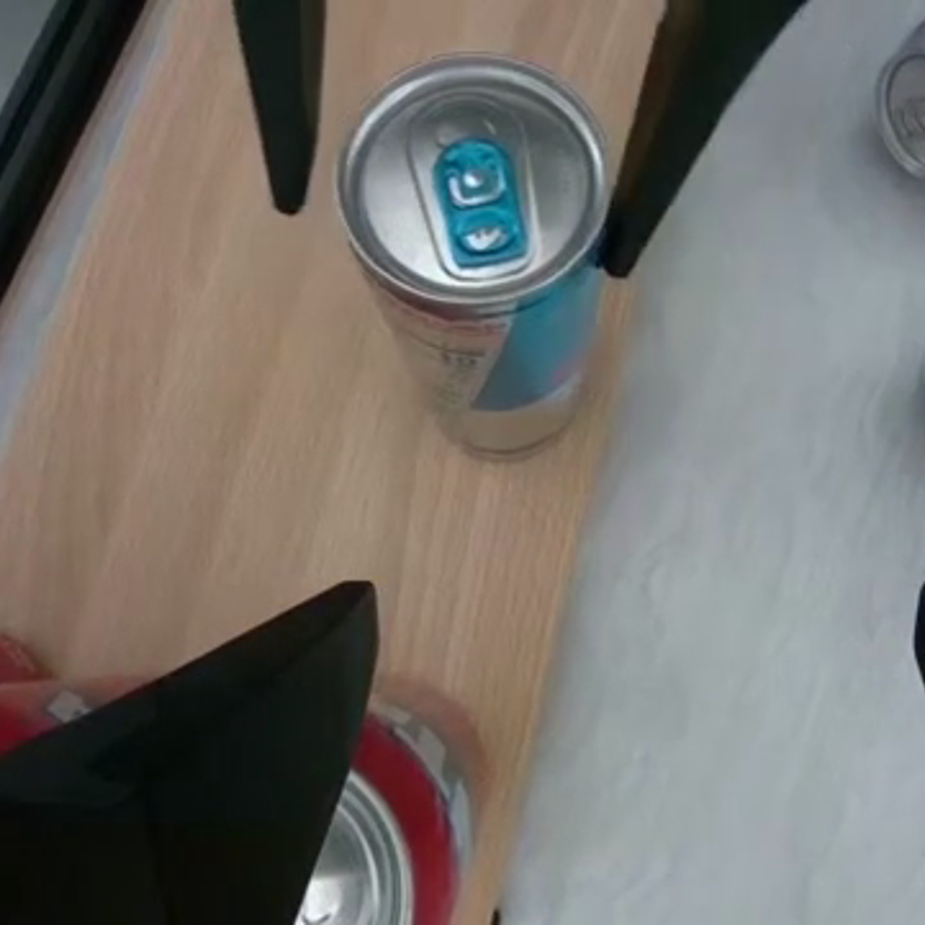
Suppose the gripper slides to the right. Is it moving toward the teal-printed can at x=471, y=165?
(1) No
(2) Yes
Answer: (1) No
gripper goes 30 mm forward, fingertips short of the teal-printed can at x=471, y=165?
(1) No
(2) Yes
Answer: (2) Yes
